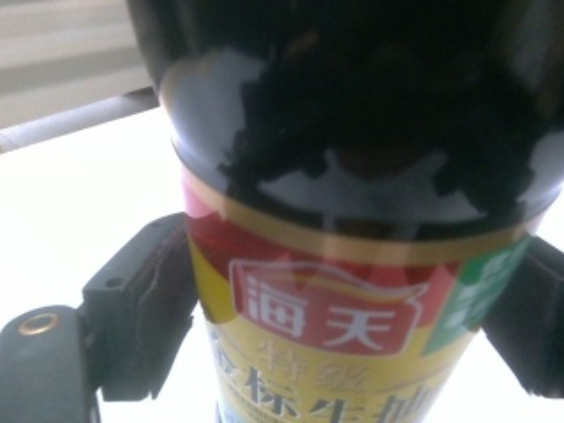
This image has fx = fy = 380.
When point [173, 393] and the bottle seen at [356, 219] are compared by camera distance, the farther is point [173, 393].
When point [164, 275] and point [57, 103] are compared by camera distance, the farther is point [57, 103].
When point [73, 94] and point [133, 222] are compared by camera distance, the farther is point [73, 94].
When point [288, 404] and point [117, 64] are compared by camera distance, the farther is point [117, 64].
Measured point to point, point [133, 222] and the bottle seen at [356, 219] are 0.22m apart.
